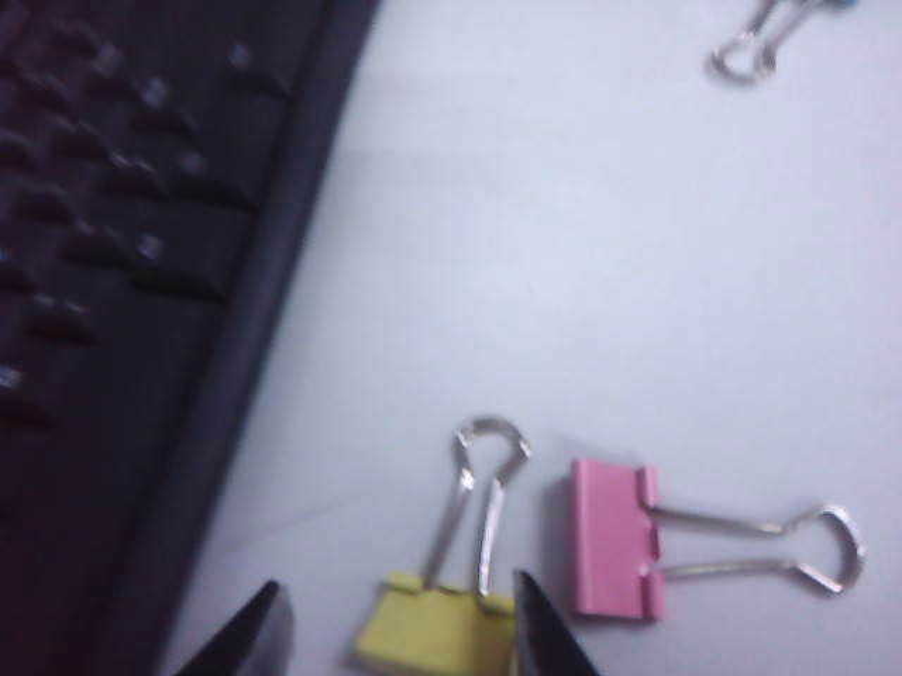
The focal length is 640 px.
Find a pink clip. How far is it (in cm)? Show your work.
Pixel: (615, 531)
Edges: (616, 464), (619, 615)
Size in the image = √((619 − 616)² + (615 − 464)²) = 151 px
Actual size ≈ 2.6 cm
Distance = focal length × actual size / size in the image = 640 × 2.6 / 151 = 11.0 cm
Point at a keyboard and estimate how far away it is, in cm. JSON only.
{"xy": [167, 126], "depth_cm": 14.9}
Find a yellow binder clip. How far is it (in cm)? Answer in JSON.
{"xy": [430, 627], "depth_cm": 10.8}
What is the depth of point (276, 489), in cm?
13.0
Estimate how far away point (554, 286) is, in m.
0.138
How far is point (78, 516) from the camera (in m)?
0.112
